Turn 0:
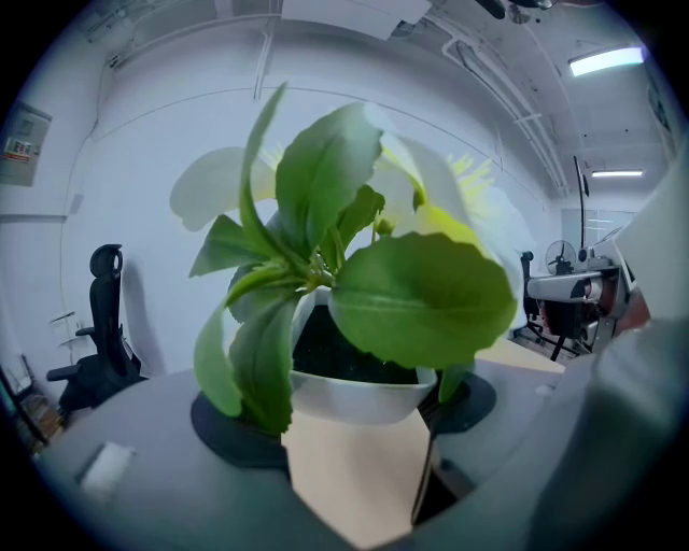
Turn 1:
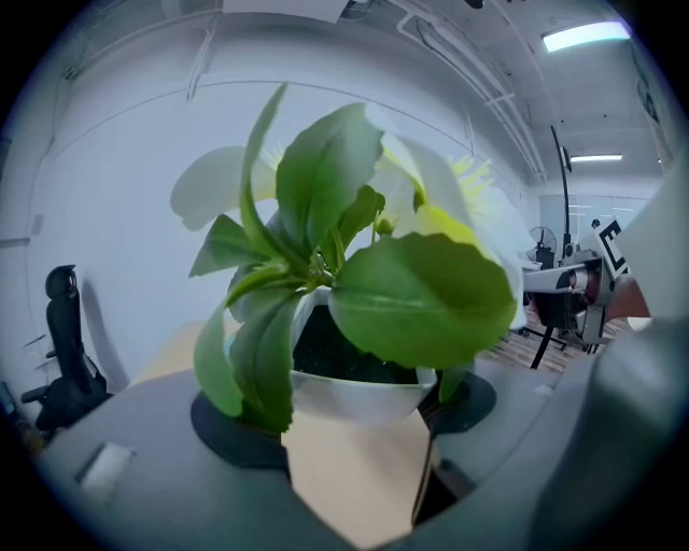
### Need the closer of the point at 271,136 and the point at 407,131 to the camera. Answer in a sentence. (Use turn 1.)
Looking at the point at 271,136 and the point at 407,131, what sits nearer the lens is the point at 271,136.

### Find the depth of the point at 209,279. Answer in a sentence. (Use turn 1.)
The camera depth at the point at 209,279 is 66.0 cm.

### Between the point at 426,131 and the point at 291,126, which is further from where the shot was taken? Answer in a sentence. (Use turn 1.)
Between the point at 291,126 and the point at 426,131, the object deeper in the scene is the point at 426,131.

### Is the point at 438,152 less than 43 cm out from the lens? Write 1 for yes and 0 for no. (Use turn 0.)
0

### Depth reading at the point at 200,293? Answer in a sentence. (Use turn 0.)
Relative to the camera, the point at 200,293 sits at a depth of 72.4 cm.

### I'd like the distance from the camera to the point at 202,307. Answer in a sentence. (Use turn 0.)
The image puts the point at 202,307 at a depth of 73.7 cm.

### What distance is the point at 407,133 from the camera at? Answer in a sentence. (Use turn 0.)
The point at 407,133 has a depth from the camera of 91.5 cm.

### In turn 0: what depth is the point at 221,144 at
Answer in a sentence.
The camera's distance to the point at 221,144 comes out to 61.4 cm.

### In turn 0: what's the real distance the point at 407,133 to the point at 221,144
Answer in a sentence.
The distance of the point at 407,133 from the point at 221,144 is about 119.7 cm.

